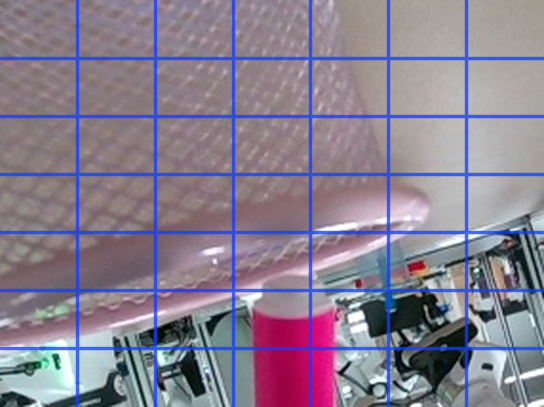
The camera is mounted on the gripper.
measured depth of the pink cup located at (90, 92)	126 mm
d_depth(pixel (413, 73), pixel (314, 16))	245 mm
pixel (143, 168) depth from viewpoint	124 mm
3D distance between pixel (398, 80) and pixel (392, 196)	270 mm
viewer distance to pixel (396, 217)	128 mm
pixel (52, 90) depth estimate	126 mm
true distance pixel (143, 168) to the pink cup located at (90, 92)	15 mm
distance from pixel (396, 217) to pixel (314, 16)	39 mm
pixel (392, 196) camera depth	127 mm
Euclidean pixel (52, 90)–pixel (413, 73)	282 mm
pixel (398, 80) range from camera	386 mm
